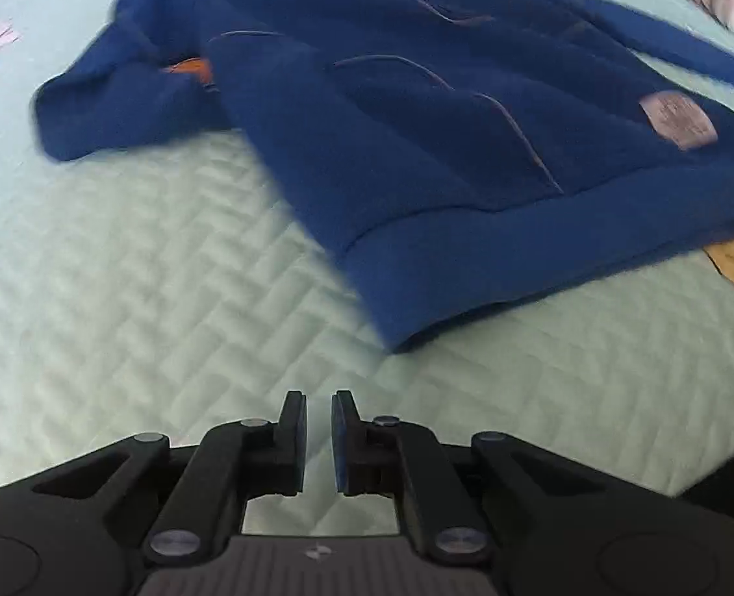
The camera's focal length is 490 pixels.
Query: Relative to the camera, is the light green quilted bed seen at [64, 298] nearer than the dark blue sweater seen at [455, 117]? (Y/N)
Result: Y
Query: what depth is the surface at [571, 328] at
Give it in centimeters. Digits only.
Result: 20.4
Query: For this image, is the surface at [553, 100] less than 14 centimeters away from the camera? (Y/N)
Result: N
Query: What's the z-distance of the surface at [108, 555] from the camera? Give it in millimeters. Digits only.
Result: 52
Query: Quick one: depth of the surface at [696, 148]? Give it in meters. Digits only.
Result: 0.273
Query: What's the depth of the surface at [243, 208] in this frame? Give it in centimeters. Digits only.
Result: 24.1
